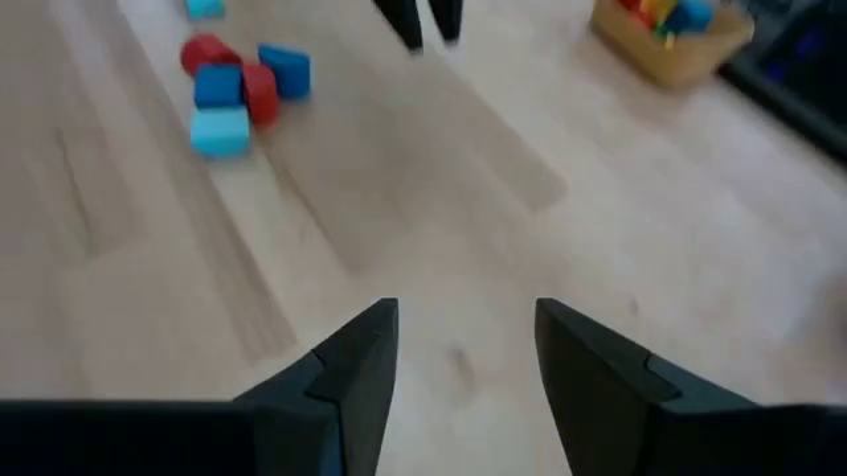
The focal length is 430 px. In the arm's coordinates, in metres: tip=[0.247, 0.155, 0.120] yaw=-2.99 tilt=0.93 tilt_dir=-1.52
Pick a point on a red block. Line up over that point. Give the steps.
Red block: pixel (204, 48)
Spot straight below the gripper: (408, 414)
Error right in the image ≈ -0.164 m
Error up in the image ≈ 0.253 m
Image right, in the arm's axes = (cos(yaw), sin(yaw)) = (cos(-2.99), sin(-2.99)) = (-0.989, -0.151)
Image up, in the arm's axes = (-sin(yaw), cos(yaw)) = (0.151, -0.989)
Move = error right × image right + error up × image up = -0.164 × (-0.989, -0.151) + 0.253 × (0.151, -0.989) = (0.200, -0.225) m
Target = tip + move = (0.247, 0.155) + (0.200, -0.225) = (0.447, -0.070) m
Length of the move = √(0.200² + (-0.225)²) = 0.301 m
Lined up before the move (within 0.02 m)? 0.301 ≥ 0.02, so no
